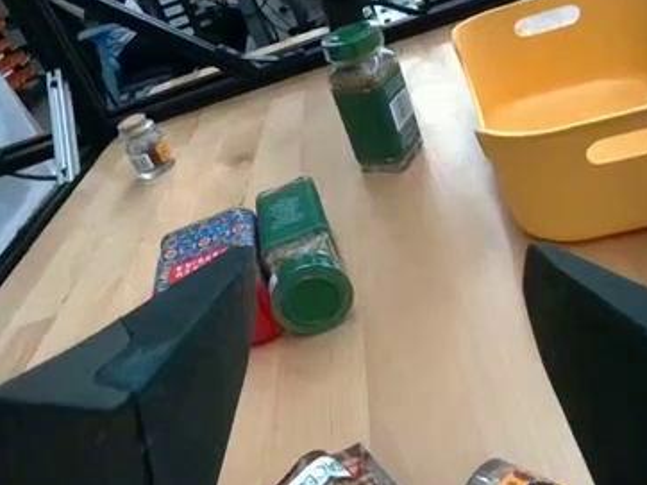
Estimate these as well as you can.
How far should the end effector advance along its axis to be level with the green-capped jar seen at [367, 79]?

About 29.6 cm along the axis.

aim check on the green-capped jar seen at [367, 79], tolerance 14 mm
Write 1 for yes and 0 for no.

0

